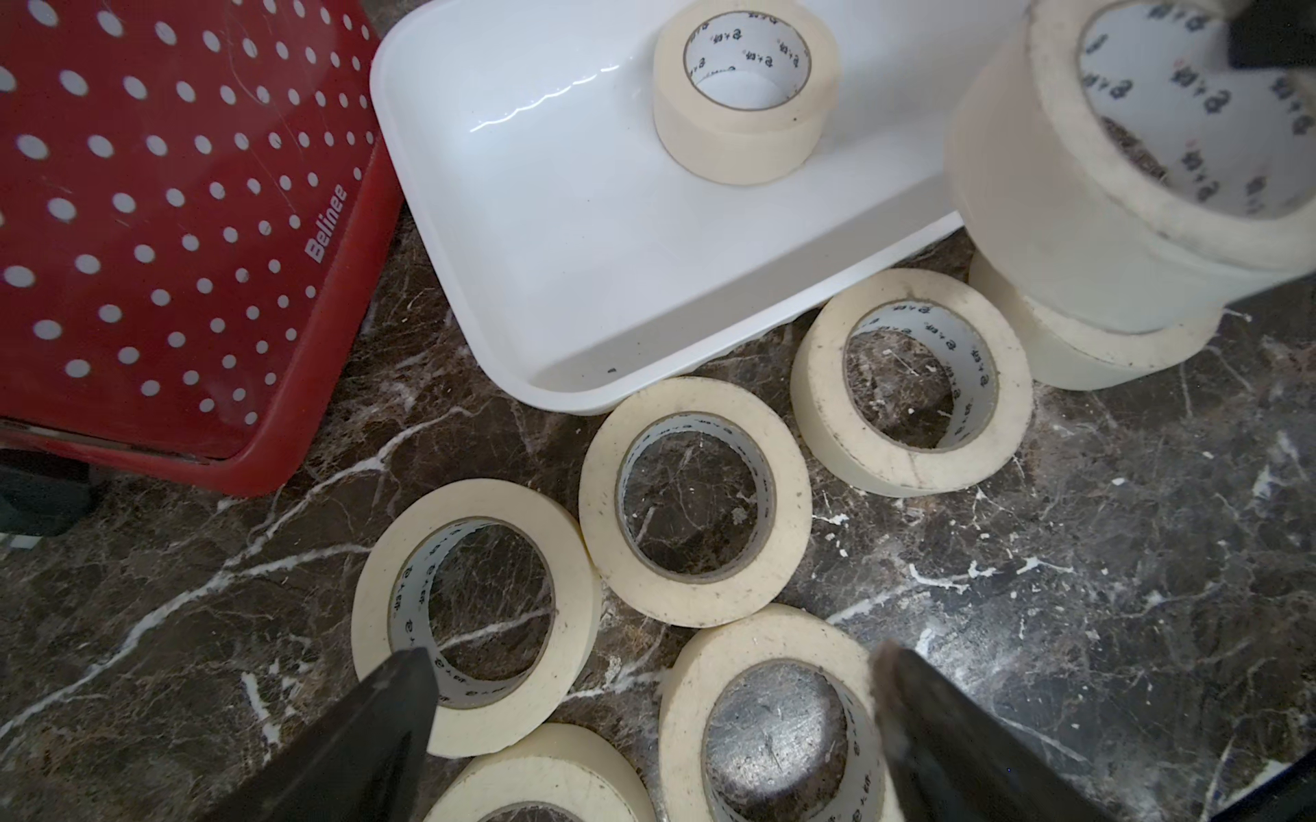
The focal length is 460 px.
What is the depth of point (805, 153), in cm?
30.2
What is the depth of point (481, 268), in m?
0.280
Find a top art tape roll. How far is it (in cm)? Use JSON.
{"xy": [747, 61], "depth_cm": 32.7}
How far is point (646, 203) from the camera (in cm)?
30.8
